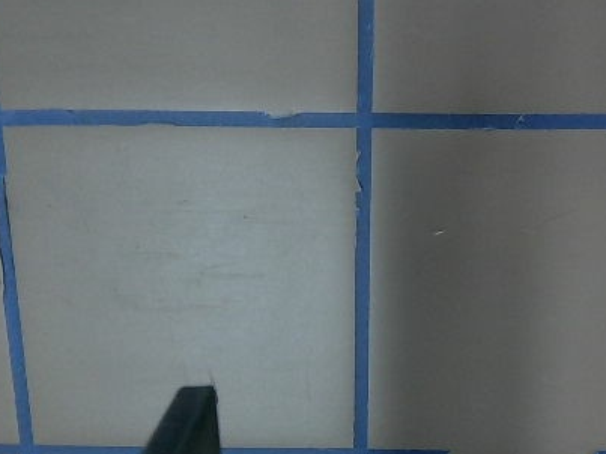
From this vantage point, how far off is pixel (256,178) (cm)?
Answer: 45.7 cm
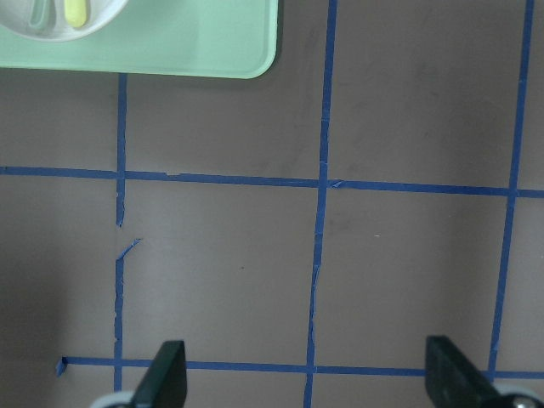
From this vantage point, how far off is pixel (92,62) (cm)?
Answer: 45.5 cm
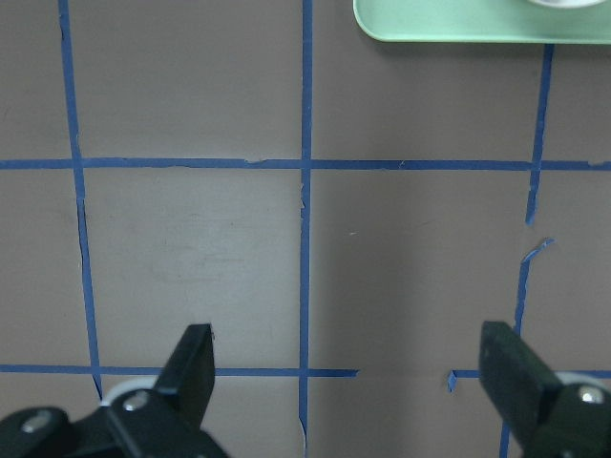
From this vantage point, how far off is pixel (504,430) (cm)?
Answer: 51.6 cm
